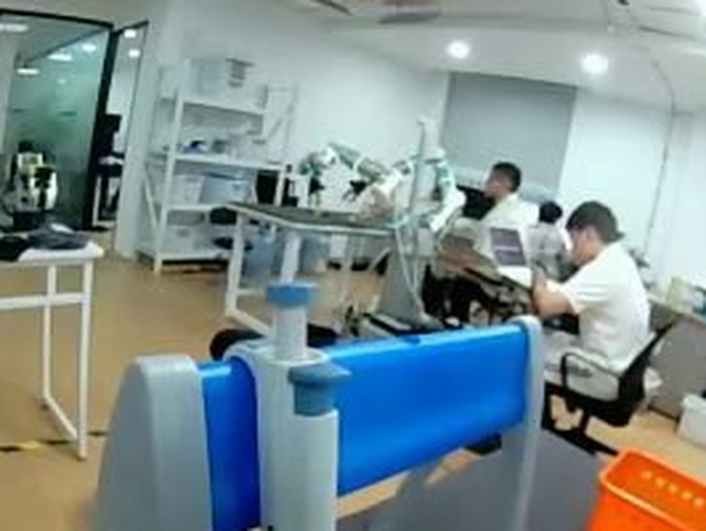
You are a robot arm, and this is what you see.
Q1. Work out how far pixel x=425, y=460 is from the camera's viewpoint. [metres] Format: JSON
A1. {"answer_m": 0.29}

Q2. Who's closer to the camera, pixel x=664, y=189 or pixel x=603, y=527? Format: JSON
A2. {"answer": "pixel x=603, y=527"}

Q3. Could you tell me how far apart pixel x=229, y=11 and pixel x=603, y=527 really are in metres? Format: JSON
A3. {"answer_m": 4.95}

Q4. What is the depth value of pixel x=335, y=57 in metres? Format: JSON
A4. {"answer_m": 5.44}

